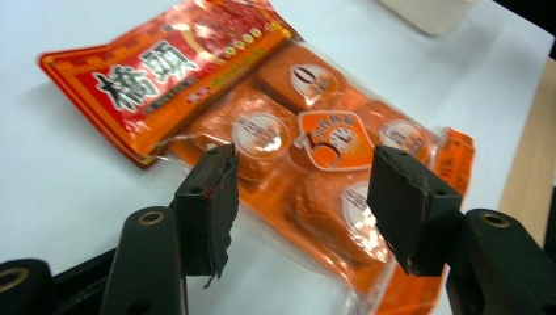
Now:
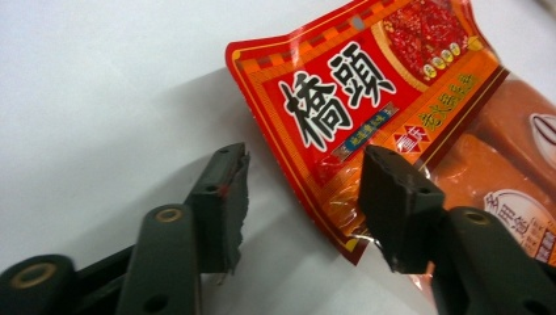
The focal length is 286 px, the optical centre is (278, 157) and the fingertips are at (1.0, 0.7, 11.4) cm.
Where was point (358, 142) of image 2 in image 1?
[162, 103]
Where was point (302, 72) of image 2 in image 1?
[117, 65]
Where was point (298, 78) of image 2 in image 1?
[114, 69]
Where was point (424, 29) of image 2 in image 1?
[227, 23]
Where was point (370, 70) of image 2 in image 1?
[177, 57]
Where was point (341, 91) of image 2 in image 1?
[151, 73]
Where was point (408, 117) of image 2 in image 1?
[205, 82]
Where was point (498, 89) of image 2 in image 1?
[276, 54]
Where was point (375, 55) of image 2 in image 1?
[182, 47]
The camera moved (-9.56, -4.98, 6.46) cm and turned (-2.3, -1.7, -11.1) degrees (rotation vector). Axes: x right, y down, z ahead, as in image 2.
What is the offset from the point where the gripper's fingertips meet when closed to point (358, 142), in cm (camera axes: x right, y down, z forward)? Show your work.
Match in image 1: (162, 103)
Lens distortion: small
With the camera's turn undone = (162, 103) rotated by (2.3, 1.7, 11.1) degrees = (184, 71)
Parallax in x = 184 - 358 = -174 px
Pixels from centre = 184 - 278 = -94 px
Depth = (focal length * move right - pixels from centre * move ahead) / parallax = (286 * (-9.56) - (-94) * 6.46) / (-174) = (-2734.16 - (-607.24)) / (-174) = -2126.92 / (-174) = 12.2 cm
Right of the camera = (x - centre x) * depth / focal length = (358 - 278) * 12.2 / 286 = 3.4 cm
Down from the camera = (y - centre y) * depth / focal length = (142 - 157) * 12.2 / 286 = -0.6 cm
From the fingertips = (right, down, depth) - fingertips = (3.4, -0.6, 12.2) - (1.0, 0.7, 11.4) = (2.4, -1.3, 0.8) cm
Between the fingers? maybe
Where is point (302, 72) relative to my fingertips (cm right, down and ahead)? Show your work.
Match in image 1: (117, 65)
Lens distortion: small
With the camera's turn undone = (117, 65) rotated by (2.3, 1.7, 11.1) degrees = (147, 25)
Parallax in x = 147 - 302 = -155 px
Pixels from centre = 147 - 278 = -131 px
Depth = (focal length * move right - pixels from centre * move ahead) / parallax = (286 * (-9.56) - (-131) * 6.46) / (-155) = (-2734.16 - (-846.26)) / (-155) = -1887.9 / (-155) = 12.2 cm
Right of the camera = (x - centre x) * depth / focal length = (302 - 278) * 12.2 / 286 = 1.0 cm
Down from the camera = (y - centre y) * depth / focal length = (72 - 157) * 12.2 / 286 = -3.6 cm
From the fingertips = (right, down, depth) - fingertips = (1.0, -3.6, 12.2) - (1.0, 0.7, 11.4) = (0.0, -4.3, 0.8) cm
Between the fingers? no
